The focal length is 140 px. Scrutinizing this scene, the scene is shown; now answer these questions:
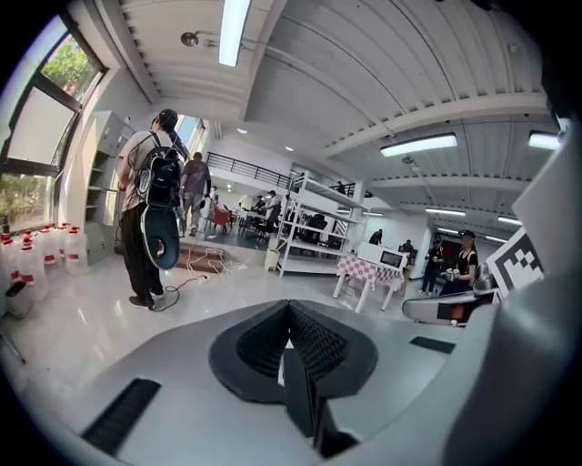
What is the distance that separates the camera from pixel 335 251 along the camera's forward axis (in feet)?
9.550

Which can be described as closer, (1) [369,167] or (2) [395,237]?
(1) [369,167]

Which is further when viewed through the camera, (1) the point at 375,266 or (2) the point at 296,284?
(2) the point at 296,284

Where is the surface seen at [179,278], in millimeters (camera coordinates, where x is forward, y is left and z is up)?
(1430, 1328, -539)

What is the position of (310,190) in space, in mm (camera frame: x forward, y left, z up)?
(2862, -541, 966)

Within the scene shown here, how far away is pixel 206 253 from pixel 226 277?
0.589 metres

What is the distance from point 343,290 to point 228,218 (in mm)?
3129

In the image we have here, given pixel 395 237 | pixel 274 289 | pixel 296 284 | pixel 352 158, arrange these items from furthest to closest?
pixel 395 237
pixel 352 158
pixel 296 284
pixel 274 289

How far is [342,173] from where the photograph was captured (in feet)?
10.339

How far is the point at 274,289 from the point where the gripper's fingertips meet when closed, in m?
1.932

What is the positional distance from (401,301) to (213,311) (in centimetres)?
335.3

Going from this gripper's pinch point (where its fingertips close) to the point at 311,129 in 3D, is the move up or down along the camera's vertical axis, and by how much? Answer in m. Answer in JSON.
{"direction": "up", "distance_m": 2.064}

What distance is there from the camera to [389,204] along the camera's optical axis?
3.997m

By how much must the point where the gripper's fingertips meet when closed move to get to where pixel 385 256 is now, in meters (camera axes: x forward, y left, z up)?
(1.405, -1.262, -0.216)

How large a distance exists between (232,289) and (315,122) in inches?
115.87

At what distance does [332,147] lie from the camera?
8.261ft

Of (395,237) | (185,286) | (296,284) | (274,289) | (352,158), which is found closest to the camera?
(185,286)

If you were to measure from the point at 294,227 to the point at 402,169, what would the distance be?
285.7cm

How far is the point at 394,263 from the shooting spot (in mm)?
1422

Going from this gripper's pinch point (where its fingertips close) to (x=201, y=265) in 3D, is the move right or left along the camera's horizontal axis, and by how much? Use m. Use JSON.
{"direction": "left", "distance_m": 1.235}

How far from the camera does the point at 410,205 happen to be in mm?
3731

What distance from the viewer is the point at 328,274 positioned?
10.305 feet

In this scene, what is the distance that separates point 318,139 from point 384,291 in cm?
368.5

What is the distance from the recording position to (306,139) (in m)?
2.572

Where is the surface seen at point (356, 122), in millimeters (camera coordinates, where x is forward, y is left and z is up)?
(1669, -1134, 1795)

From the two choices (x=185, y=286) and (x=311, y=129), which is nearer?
(x=185, y=286)

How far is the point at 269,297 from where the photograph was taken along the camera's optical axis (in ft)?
5.515
